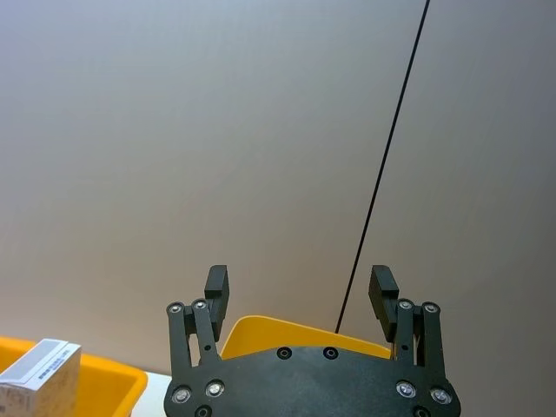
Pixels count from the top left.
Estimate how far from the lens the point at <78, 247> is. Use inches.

16.4 in

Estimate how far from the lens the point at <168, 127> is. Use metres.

0.397 m

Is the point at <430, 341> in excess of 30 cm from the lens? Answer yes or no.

no

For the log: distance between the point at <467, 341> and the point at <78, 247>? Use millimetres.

518 mm

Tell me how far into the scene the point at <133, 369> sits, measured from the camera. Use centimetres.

33.8 cm

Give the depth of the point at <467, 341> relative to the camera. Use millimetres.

454 mm

